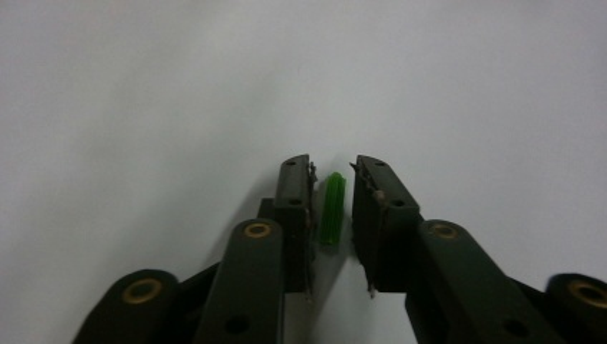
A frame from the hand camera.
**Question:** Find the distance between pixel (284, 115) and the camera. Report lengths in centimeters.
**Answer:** Pixel (284, 115) sits about 12.0 centimeters away.

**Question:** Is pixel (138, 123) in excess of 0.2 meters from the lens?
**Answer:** No.

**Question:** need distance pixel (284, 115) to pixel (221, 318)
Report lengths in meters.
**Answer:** Roughly 0.085 meters.

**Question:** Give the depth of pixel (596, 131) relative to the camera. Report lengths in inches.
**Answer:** Looks like 5.7 inches.

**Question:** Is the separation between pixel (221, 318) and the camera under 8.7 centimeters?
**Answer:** Yes.

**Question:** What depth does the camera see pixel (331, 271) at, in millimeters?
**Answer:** Its depth is about 105 millimeters.

